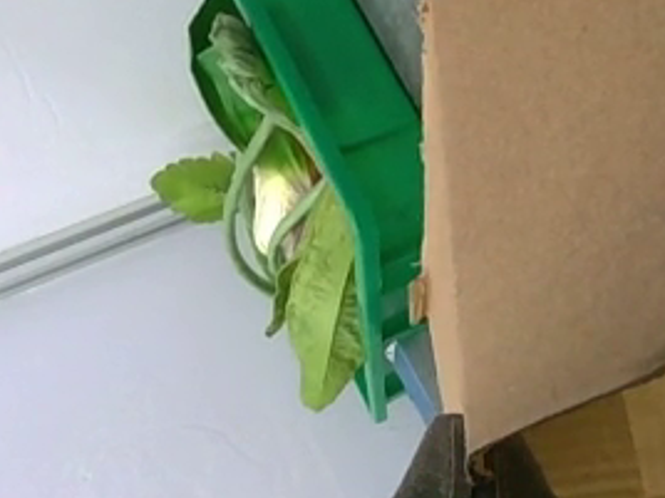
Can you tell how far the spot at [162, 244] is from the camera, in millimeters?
I'd estimate 969 millimeters.
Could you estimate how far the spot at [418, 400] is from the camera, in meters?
0.610 meters, roughly.
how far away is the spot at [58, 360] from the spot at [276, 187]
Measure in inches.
I get 12.7 inches.
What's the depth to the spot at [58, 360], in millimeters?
Maybe 925 millimeters.
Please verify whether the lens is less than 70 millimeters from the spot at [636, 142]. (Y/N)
N
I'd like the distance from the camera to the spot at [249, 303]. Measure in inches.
Its depth is about 36.8 inches.
